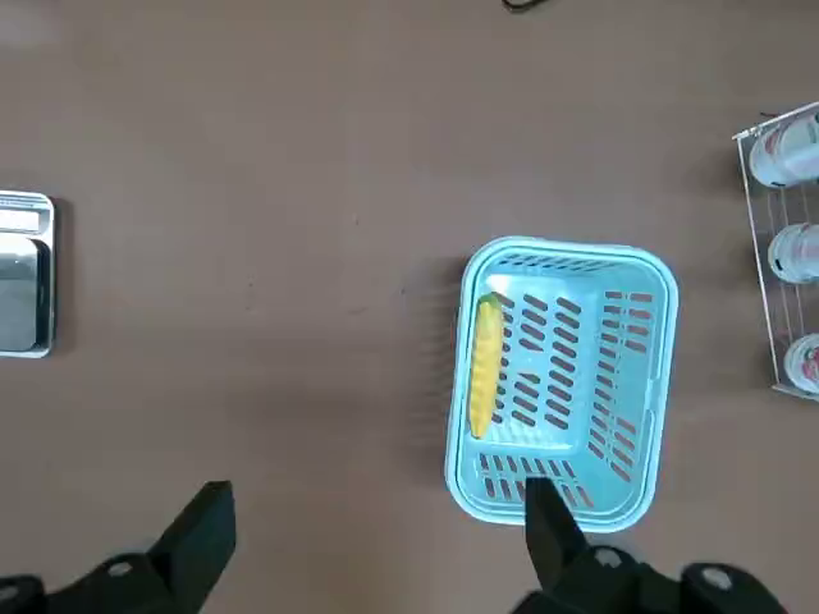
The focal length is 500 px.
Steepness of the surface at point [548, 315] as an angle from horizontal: 1°
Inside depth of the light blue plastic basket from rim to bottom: 5.9 inches
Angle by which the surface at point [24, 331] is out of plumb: 84°
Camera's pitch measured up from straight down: 3°
